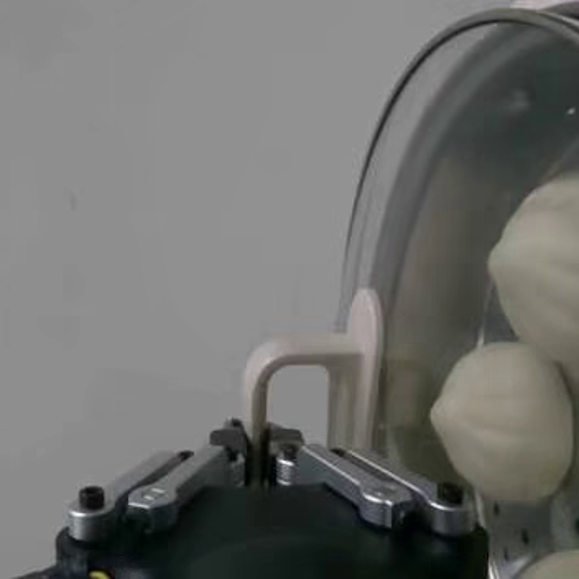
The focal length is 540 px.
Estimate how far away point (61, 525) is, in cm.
53.2
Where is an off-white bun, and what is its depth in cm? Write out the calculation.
Position in the image: (500, 416)
Edges: (472, 352), (544, 496)
Span in pixels = √((544 - 472)² + (496 - 352)²) = 161 px
True span ≈ 7.2 cm
Depth = focal length × true span / span in pixels = 540 × 7.2 / 161 = 24.1 cm
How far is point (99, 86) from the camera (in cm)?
50.3
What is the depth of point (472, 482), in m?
0.27
